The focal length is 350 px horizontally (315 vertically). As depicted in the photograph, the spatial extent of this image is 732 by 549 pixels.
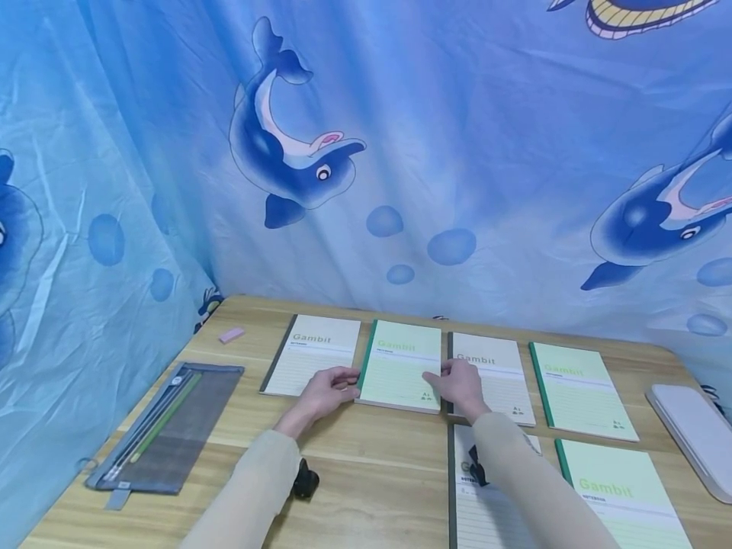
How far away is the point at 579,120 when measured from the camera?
437 mm

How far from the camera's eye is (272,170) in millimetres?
608

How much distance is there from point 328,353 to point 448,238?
0.338 meters

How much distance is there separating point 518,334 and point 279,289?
0.542 m

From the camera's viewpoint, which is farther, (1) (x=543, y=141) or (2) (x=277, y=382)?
(2) (x=277, y=382)

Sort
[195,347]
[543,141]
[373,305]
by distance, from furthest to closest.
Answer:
[373,305]
[195,347]
[543,141]

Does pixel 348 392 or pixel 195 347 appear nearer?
pixel 348 392

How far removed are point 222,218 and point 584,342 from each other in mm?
796

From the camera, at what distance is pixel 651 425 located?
573mm

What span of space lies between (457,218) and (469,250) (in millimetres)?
78

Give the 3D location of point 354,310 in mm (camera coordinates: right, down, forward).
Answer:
(-25, 91, 817)

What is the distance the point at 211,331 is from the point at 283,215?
0.303 metres

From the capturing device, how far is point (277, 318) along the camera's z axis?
0.779 metres

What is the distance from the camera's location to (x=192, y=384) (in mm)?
623

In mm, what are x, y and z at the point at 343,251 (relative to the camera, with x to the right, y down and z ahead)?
(-43, -50, 712)

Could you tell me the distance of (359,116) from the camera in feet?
1.707

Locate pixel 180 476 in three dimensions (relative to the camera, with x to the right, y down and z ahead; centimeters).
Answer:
(-25.1, 30.6, 50.3)

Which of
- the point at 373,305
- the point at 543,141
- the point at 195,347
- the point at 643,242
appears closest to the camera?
the point at 543,141

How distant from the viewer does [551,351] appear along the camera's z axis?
71.0cm

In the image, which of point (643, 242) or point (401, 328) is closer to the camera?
point (643, 242)

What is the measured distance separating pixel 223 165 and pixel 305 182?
0.143 m

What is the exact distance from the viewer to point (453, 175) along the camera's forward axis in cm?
54.7

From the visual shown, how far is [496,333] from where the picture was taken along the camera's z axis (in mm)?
753
